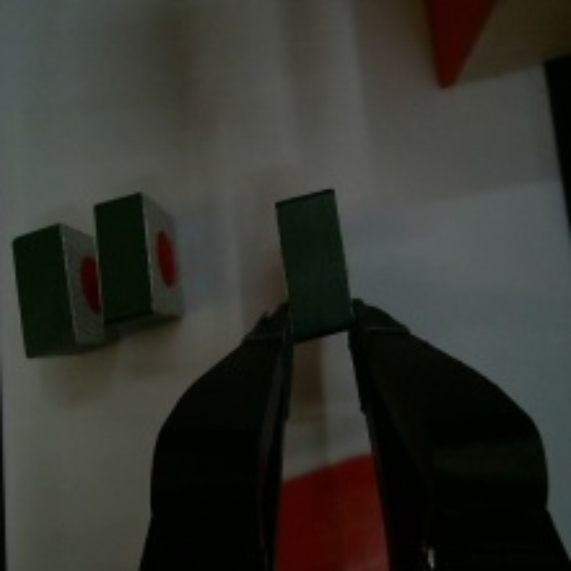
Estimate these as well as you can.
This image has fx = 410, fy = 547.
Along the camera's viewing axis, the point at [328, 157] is 20 cm out.
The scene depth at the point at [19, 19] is 21 cm.
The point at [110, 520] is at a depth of 19 cm.
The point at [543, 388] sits 19 cm from the camera.
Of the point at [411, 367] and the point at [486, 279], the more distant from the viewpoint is the point at [486, 279].
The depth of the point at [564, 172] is 19 cm.
